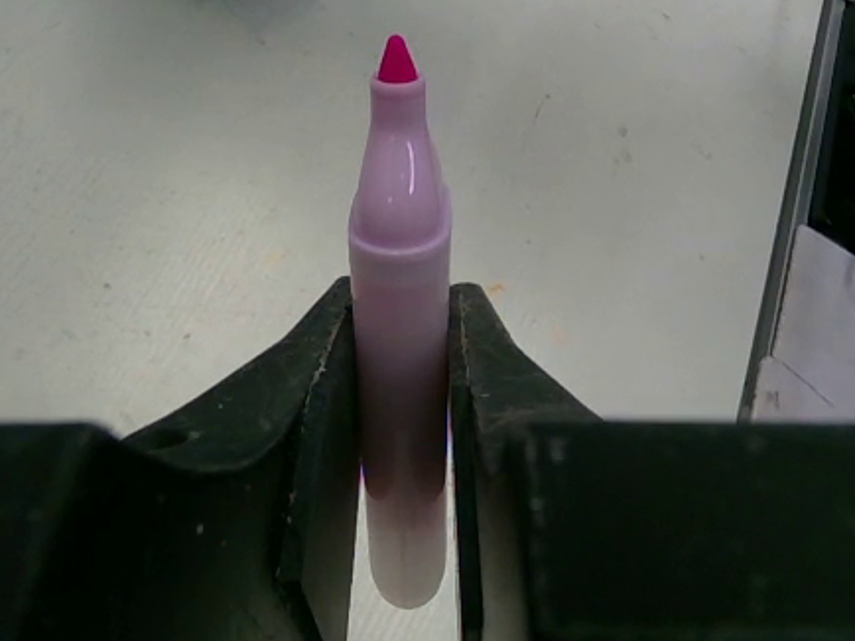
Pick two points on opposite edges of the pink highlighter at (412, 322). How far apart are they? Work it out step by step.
Actual size ≈ 1.4 cm
Edge pixels: (353, 322), (446, 322)
Apparent size = 446 - 353 = 93 px
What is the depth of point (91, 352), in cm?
30.6
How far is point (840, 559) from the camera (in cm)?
3.1
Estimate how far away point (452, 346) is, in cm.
10.8
